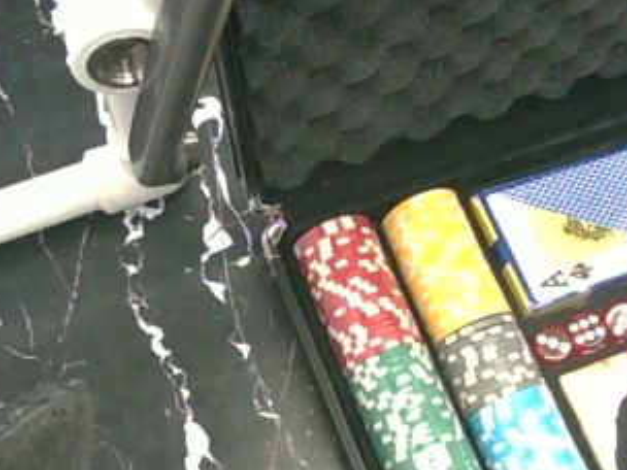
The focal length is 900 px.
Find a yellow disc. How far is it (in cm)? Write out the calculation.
Location: (454, 291)
Endpoints: (412, 197), (469, 322)
Span in pixels = √((469 - 412)² + (322 - 197)²) = 137 px
Real span ≈ 6.6 cm
Distance from the camera = focal length · real span / span in pixels = 900 · 6.6 / 137 = 43.4 cm
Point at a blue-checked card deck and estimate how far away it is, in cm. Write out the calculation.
Location: (582, 225)
Endpoints: (560, 168), (604, 283)
Span in pixels = √((604 - 560)² + (283 - 168)²) = 123 px
Real span ≈ 6.2 cm
Distance from the camera = focal length · real span / span in pixels = 900 · 6.2 / 123 = 45.4 cm
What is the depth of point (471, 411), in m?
0.391
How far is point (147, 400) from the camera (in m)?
0.426
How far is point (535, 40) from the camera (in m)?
0.398
